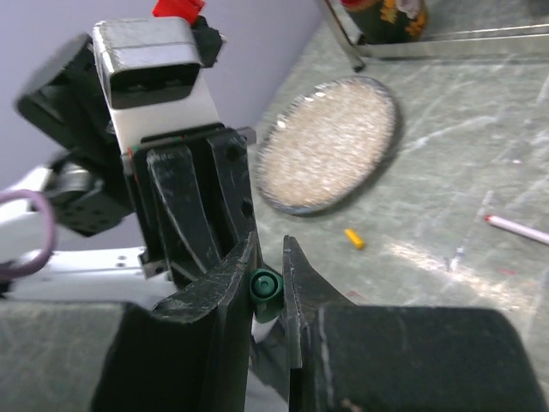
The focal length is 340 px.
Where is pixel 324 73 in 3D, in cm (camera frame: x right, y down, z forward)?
(8.9, -26.9, 69.0)

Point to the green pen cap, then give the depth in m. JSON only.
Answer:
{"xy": [266, 287], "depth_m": 0.115}

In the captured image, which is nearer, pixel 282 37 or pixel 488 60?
pixel 488 60

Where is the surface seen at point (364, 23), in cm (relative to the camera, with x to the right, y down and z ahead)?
(13.0, -28.2, 52.3)

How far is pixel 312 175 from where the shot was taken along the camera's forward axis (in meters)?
0.561

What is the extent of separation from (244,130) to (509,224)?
30.4 cm

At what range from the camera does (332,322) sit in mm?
34

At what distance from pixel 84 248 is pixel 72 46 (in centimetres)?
52.5

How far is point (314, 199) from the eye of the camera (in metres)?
0.531

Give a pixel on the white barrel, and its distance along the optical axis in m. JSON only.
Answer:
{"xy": [262, 330], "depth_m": 0.186}

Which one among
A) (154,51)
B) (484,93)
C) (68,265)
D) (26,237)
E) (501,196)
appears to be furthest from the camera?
(484,93)

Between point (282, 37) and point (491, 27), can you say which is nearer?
point (491, 27)

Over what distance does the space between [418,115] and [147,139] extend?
42.5 centimetres

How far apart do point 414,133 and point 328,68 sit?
0.934 ft

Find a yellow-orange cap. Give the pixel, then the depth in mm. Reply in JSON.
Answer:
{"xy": [353, 238], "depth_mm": 455}

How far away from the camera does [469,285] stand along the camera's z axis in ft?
1.155

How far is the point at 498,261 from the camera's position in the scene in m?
0.346

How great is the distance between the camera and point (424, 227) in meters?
0.412

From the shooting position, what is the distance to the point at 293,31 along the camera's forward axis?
787 millimetres

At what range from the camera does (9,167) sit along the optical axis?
1.771 feet
